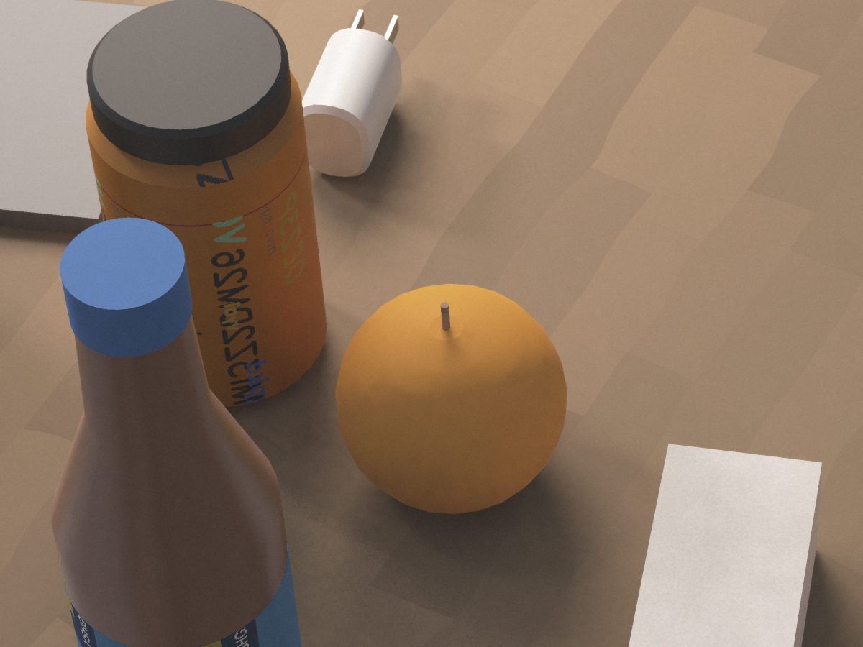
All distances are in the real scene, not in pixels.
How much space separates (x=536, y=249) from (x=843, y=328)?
0.353 ft

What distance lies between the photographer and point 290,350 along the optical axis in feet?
3.334

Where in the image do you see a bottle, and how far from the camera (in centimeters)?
[160, 466], 78.9 centimeters

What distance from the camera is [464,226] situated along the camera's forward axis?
42.46 inches

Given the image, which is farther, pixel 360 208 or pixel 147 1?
pixel 147 1

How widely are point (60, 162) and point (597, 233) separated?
0.617ft

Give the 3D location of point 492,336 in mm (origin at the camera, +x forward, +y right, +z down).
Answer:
(959, 19, 4)

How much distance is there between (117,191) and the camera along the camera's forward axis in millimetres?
961

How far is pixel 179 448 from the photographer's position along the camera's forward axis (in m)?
0.789

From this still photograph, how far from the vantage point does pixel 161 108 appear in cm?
94.1

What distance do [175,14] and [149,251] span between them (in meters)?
0.223

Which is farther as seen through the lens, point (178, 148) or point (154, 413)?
point (178, 148)

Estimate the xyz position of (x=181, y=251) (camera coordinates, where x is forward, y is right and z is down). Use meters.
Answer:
(0.759, -0.060, -0.017)

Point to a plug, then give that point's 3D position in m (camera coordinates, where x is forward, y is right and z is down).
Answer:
(351, 98), at (1.076, -0.027, -0.076)

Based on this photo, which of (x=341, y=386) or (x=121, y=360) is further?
(x=341, y=386)

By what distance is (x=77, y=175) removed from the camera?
1.093m

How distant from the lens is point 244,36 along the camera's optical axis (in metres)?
0.960

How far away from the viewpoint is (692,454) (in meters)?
0.952

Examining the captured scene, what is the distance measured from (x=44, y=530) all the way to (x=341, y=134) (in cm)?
17.7
